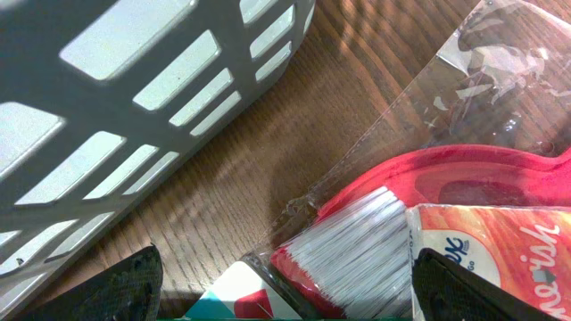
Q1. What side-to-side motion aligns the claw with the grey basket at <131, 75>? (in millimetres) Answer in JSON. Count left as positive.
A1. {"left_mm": 34}

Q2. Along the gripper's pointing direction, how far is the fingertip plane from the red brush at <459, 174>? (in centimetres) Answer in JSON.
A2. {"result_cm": 6.6}

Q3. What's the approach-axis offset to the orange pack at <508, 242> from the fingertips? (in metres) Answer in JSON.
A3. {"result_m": 0.018}

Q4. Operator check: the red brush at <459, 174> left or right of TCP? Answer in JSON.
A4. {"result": "right"}

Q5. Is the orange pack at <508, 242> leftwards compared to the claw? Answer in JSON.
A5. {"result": false}

